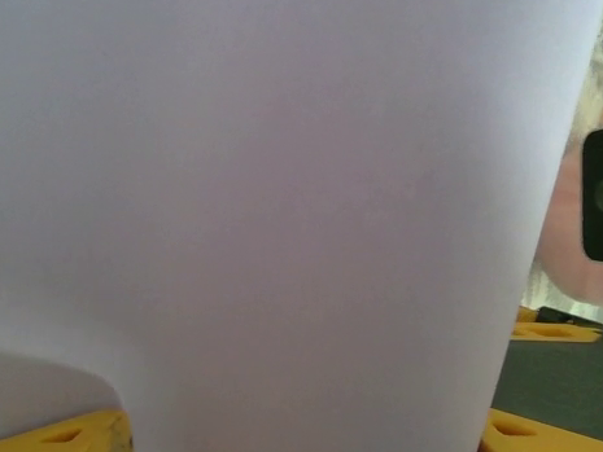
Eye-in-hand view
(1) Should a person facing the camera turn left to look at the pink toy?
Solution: yes
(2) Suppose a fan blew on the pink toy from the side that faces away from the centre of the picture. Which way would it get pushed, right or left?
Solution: left
